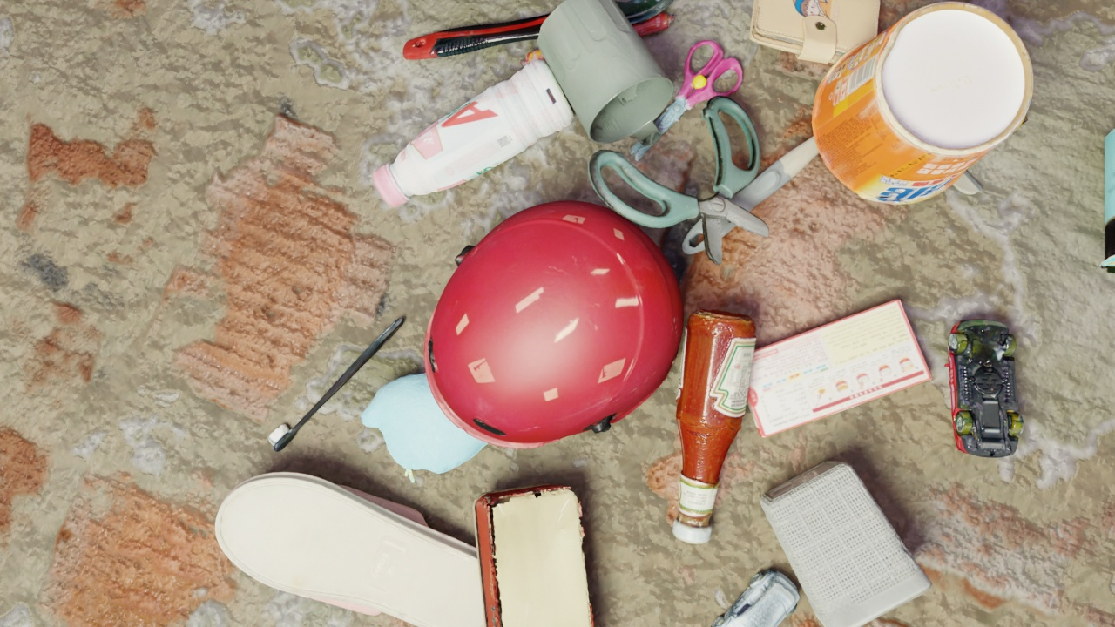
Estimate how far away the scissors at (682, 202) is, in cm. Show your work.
Edges: (601, 199), (755, 128)
Actual size across the view ≈ 14.8 cm
Size in pixels = √((755 − 601)² + (199 − 128)²) = 170 px
Focal length ≈ 800 px
Depth = focal length × actual size ÷ size in pixels = 800 × 14.8 ÷ 170 = 69.6 cm
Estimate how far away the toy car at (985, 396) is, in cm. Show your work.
Edges: (979, 319), (990, 457)
Actual size across the view ≈ 12.0 cm
Size in pixels = √((990 − 979)² + (457 − 319)²) = 138 px
Depth = focal length × actual size ÷ size in pixels = 800 × 12.0 ÷ 138 = 69.6 cm
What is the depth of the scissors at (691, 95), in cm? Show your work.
Edges: (709, 39), (638, 160)
Actual size across the view ≈ 13.4 cm
Size in pixels = √((709 − 638)² + (160 − 39)²) = 140 px
Depth = focal length × actual size ÷ size in pixels = 800 × 13.4 ÷ 140 = 76.6 cm
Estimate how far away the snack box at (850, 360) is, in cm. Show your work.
Edges: (748, 398), (916, 338)
Actual size across the view ≈ 16.1 cm
Size in pixels = √((916 − 748)² + (398 − 338)²) = 178 px
Depth = focal length × actual size ÷ size in pixels = 800 × 16.1 ÷ 178 = 72.4 cm
